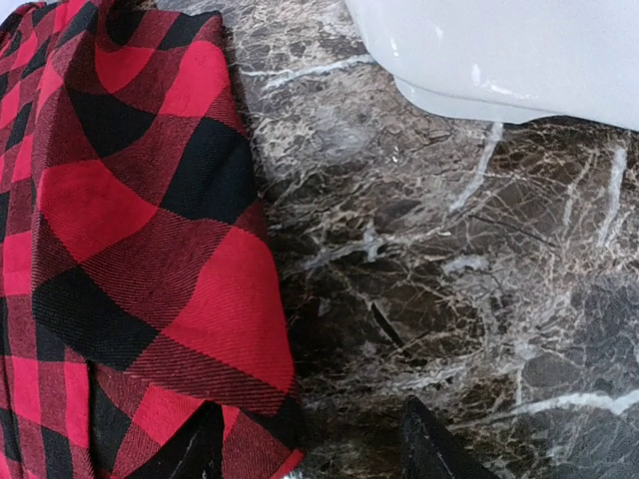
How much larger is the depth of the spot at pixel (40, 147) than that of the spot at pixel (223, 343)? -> approximately 2.1 centimeters
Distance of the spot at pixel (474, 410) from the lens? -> approximately 9.1 centimeters
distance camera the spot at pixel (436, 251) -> approximately 10.5 centimeters
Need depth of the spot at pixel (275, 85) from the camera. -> approximately 13.4 centimeters
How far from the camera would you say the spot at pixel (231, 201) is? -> approximately 11.0 centimeters
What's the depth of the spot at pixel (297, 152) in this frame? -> approximately 12.4 centimeters
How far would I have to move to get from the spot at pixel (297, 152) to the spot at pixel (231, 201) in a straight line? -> approximately 3.2 centimeters
